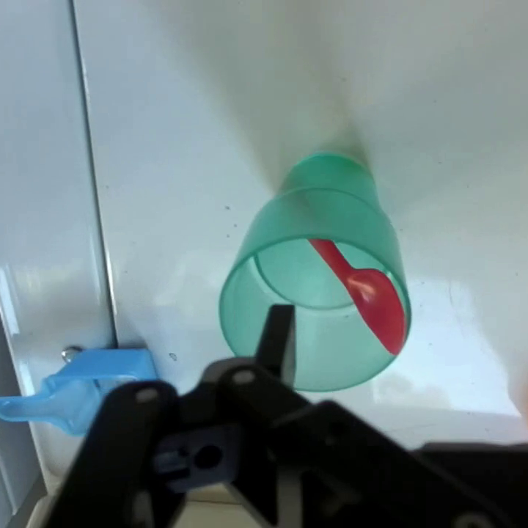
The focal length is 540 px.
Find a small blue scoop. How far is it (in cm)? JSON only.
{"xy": [63, 405], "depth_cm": 43.3}
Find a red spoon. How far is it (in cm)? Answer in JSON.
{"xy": [369, 287], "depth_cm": 25.8}
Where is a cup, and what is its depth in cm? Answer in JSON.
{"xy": [323, 206], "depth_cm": 25.2}
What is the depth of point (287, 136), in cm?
34.6
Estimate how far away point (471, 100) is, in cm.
33.2
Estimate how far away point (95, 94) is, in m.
0.336
